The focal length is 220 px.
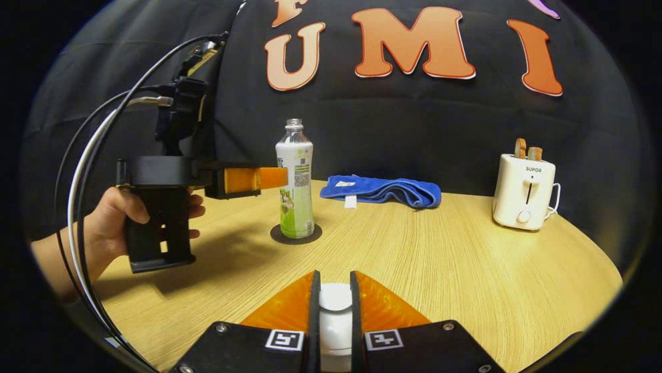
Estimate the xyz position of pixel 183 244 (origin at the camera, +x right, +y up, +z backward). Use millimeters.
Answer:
(-152, -69, -174)

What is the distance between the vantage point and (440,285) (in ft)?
0.703

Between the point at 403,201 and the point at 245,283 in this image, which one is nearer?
the point at 245,283

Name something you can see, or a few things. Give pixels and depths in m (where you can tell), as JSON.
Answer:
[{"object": "white toaster", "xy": [525, 193]}, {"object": "bench", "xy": [470, 270], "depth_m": 0.229}, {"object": "blue cloth", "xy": [384, 190], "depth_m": 0.546}]

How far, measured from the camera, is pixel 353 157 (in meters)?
0.676

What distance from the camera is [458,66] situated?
16.39 inches

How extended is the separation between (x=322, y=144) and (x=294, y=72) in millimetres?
331

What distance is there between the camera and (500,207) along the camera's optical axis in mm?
339

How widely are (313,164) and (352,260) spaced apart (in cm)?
51.4

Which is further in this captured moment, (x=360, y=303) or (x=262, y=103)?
(x=262, y=103)

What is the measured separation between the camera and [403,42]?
0.467m

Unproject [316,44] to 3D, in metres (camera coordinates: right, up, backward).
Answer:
(-0.052, 0.569, -0.597)

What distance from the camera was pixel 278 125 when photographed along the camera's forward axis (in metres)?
0.766

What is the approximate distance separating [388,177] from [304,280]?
561 mm

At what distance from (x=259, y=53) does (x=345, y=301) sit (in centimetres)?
101.1

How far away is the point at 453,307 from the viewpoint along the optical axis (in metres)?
0.171

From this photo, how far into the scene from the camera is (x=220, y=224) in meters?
0.416

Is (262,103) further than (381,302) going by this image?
Yes
